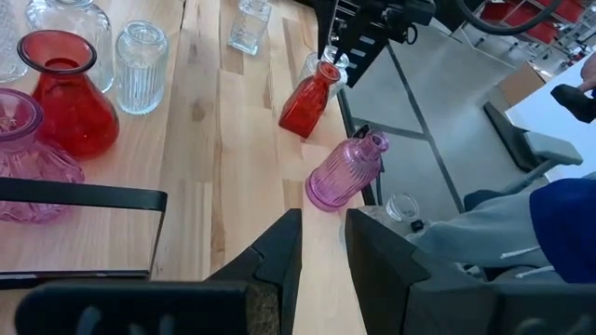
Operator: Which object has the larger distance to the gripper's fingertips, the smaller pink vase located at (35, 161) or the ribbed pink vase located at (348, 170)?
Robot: The ribbed pink vase
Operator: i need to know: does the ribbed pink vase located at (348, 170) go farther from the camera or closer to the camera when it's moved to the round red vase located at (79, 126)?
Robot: Closer
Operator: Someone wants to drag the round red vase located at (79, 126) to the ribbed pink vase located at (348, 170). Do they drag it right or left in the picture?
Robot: Right
